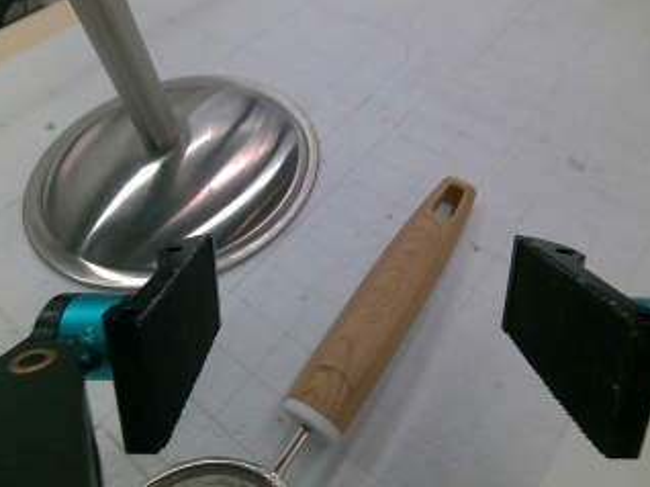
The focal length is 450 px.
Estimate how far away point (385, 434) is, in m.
0.146
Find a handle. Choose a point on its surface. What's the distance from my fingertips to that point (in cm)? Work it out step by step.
Where the fingertips would meet: pixel (357, 270), depth ≈ 11.4 cm
Handle: pixel (342, 373), depth ≈ 13.9 cm
Ahead = object depth − fingertip depth = 13.9 − 11.4 = 2.5 cm
Right of the fingertips ≈ -0.2 cm
Down from the fingertips ≈ 3.4 cm
Total distance = √(ahead² + right² + down²) = √(2.5² + (-0.2)² + 3.4²) = 4.2 cm
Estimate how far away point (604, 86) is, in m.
0.246
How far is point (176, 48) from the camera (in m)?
0.295
